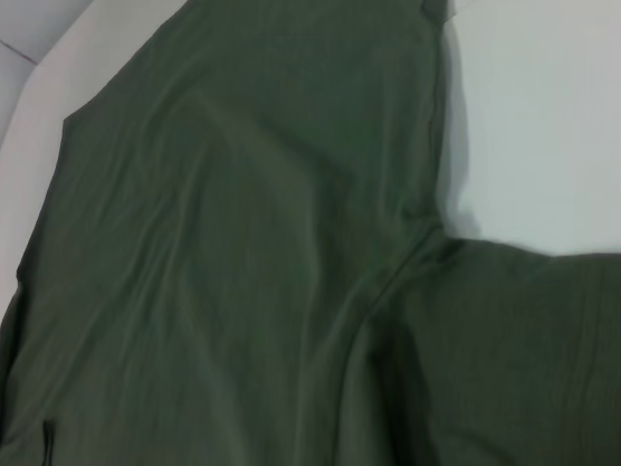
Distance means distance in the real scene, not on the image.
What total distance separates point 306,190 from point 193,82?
0.836 ft

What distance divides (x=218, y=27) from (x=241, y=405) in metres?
0.381

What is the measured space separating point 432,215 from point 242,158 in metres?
0.193

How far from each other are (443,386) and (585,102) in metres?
0.125

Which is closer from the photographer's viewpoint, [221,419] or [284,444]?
[284,444]

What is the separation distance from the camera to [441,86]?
13.25 inches

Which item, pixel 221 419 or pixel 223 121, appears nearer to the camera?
pixel 221 419

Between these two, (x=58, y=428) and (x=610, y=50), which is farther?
(x=58, y=428)

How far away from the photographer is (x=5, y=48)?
114.6 centimetres

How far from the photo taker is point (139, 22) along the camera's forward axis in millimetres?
806

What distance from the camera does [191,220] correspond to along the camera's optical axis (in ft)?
1.547

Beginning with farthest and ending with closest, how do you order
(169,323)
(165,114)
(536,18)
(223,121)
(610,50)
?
(165,114), (223,121), (169,323), (536,18), (610,50)

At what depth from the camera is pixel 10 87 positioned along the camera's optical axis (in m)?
1.138

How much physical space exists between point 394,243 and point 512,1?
0.432 feet

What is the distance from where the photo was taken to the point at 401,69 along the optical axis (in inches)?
14.36

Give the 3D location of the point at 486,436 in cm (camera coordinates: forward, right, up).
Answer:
(22.7, 5.9, -6.9)

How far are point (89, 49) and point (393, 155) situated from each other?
71.8cm

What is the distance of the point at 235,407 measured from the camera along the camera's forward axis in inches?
13.24

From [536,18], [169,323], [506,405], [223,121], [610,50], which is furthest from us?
[223,121]

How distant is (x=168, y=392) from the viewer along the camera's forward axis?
390 millimetres

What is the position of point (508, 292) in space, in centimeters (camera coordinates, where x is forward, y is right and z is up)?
(24.7, 7.3, -2.2)

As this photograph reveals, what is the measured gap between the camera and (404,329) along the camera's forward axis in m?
0.273

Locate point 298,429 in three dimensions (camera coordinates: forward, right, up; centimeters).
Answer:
(29.3, -0.5, -8.5)
